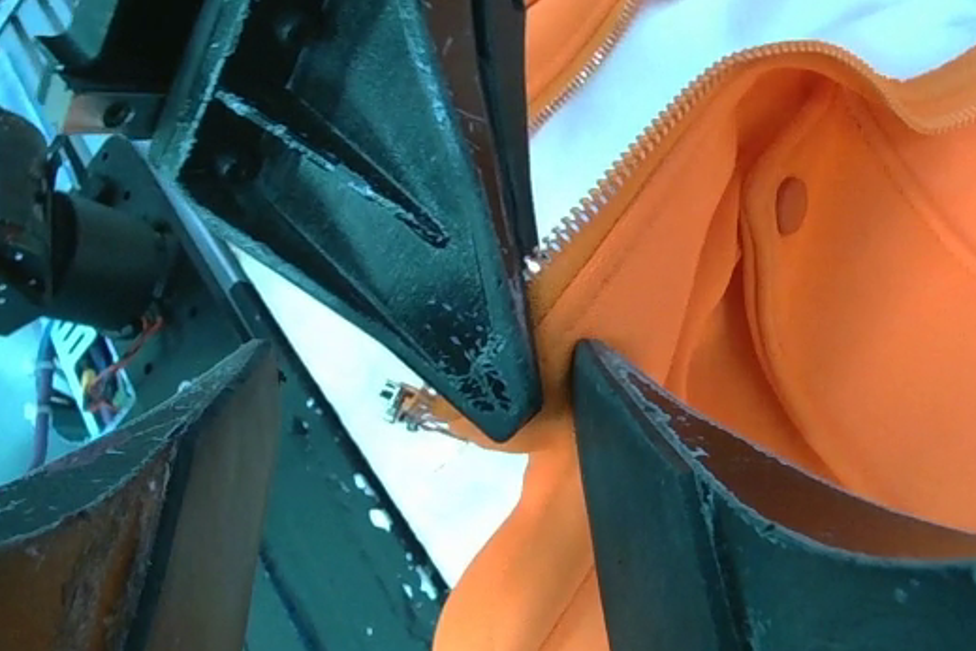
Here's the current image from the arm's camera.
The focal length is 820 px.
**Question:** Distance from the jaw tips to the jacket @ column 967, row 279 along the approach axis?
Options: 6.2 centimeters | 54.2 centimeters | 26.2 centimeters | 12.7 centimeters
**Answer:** 6.2 centimeters

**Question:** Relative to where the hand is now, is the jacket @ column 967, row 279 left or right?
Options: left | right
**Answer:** right

